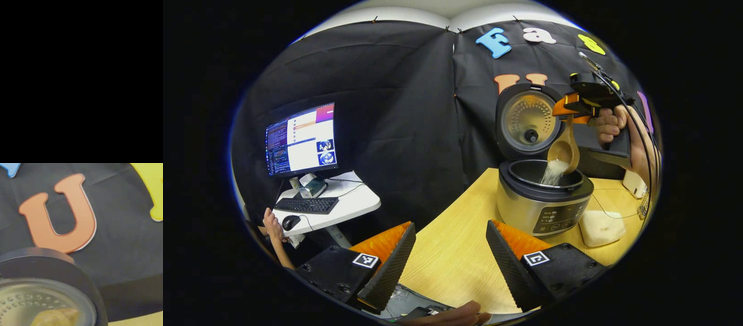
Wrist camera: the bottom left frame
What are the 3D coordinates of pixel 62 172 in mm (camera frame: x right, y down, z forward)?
(-52, -327, 569)

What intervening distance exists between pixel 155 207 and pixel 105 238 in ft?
0.70

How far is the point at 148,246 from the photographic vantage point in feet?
1.65

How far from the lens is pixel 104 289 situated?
0.57 m

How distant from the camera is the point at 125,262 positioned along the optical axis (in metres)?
0.54

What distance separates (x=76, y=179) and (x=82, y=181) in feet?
0.10

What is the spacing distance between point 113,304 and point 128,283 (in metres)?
0.12

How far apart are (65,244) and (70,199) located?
189mm

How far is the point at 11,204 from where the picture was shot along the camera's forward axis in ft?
2.22

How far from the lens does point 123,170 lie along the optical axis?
19.01 inches

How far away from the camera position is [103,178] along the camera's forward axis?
1.676 feet

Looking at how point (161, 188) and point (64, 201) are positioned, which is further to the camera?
point (64, 201)

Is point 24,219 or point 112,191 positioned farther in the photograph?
point 24,219

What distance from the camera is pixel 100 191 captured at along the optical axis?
0.52 meters

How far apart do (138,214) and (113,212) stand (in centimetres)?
8.4

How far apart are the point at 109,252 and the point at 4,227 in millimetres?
489

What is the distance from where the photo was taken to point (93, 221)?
0.55 m

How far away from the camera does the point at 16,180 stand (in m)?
0.66

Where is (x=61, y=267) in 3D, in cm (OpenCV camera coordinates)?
(-1.5, 1.9, 11.8)

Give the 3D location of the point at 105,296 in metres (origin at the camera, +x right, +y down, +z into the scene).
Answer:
(0.102, 0.219, 0.584)

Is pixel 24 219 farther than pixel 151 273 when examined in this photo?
Yes
